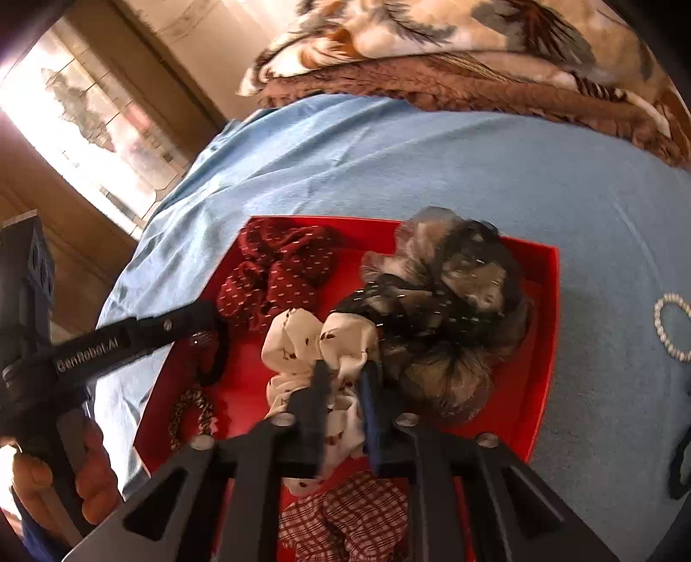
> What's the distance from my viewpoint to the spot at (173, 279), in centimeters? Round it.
That's 30 cm.
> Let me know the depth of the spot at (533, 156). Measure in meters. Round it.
0.18 m or so.
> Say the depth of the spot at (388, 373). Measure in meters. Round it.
Roughly 0.11 m from the viewpoint.
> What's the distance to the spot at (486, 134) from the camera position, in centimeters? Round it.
21 cm or so.
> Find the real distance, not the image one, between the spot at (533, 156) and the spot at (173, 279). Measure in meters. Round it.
I get 0.44 m.
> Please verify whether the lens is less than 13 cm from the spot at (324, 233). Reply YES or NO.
NO
